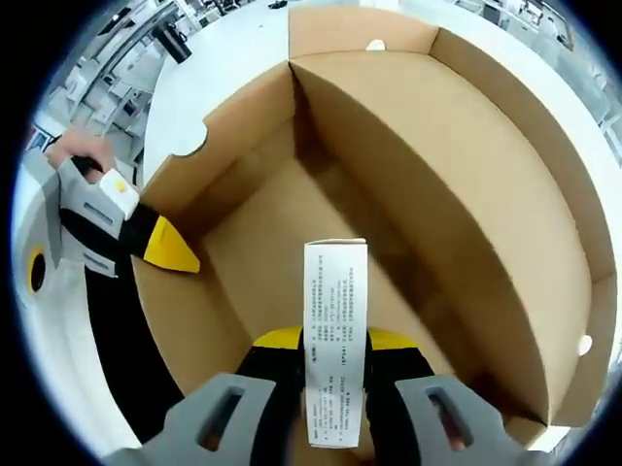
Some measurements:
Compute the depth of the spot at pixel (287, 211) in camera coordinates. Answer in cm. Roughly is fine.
The camera is 16 cm from the spot at pixel (287, 211).
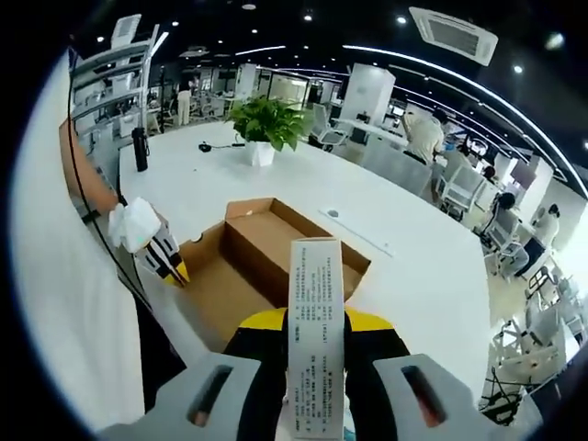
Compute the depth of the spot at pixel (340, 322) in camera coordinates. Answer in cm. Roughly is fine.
The camera is 9 cm from the spot at pixel (340, 322).
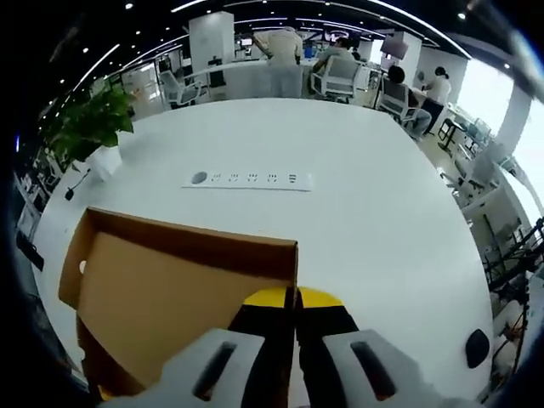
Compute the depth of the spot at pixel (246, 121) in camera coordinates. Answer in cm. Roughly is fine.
The camera is 55 cm from the spot at pixel (246, 121).
